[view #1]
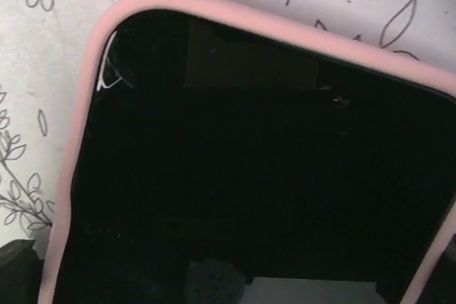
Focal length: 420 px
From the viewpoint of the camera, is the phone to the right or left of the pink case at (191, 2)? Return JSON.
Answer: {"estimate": "right"}
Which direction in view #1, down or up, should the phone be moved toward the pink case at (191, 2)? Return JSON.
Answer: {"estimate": "up"}
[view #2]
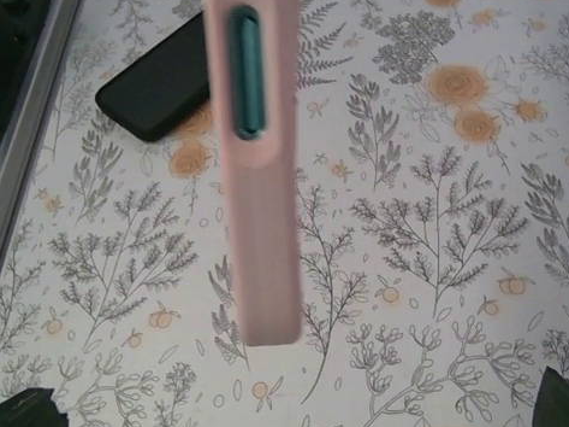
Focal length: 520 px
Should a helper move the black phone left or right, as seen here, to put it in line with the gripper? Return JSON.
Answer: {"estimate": "right"}
